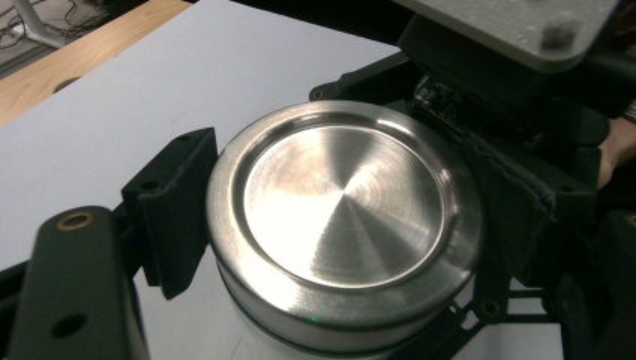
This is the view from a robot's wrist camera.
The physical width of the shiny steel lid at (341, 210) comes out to 7.0 centimeters.
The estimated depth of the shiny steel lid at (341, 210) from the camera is 8.5 centimeters.
